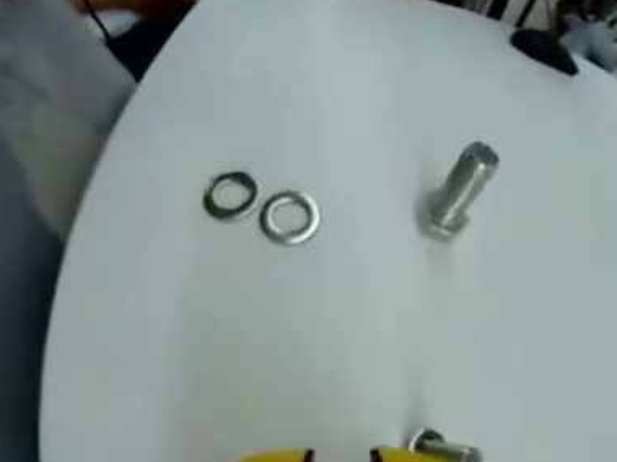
In the real scene, the spot at pixel column 57, row 435 and the spot at pixel column 91, row 183 are separated by 171 mm, point to point.
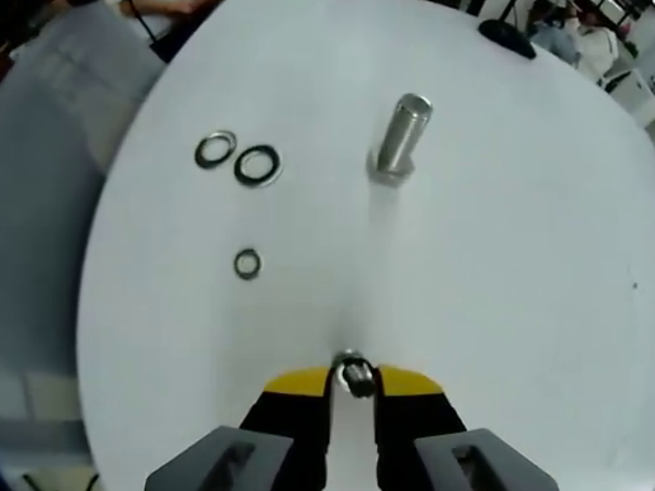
In the real scene, the spot at pixel column 448, row 286 and the spot at pixel column 505, row 105 are separated by 216 mm, point to point.
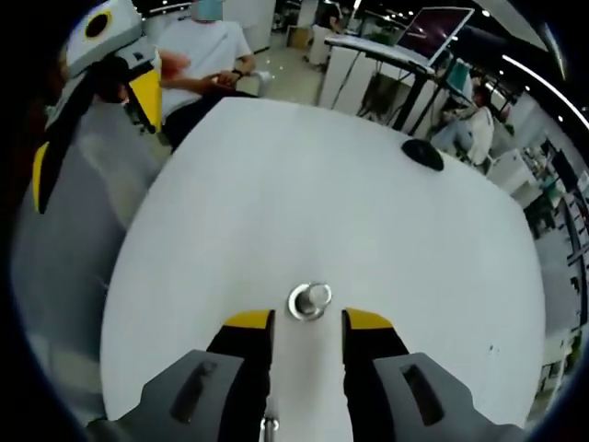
In the real scene, the spot at pixel column 296, row 78 and the spot at pixel column 299, row 73 are separated by 320 mm, point to point.
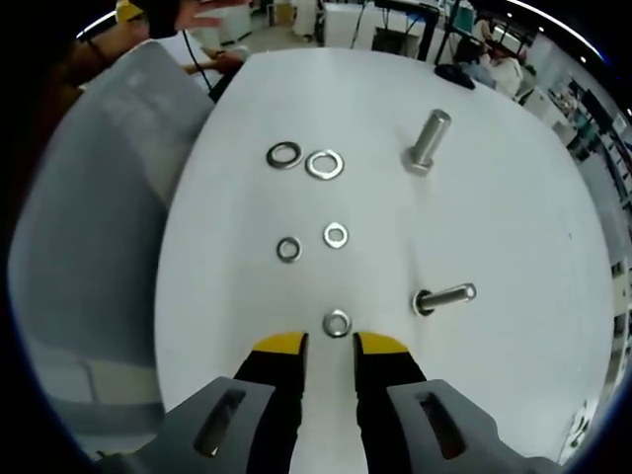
In the real scene, the spot at pixel column 349, row 354 and the spot at pixel column 478, row 198 are separated by 192 mm, point to point.
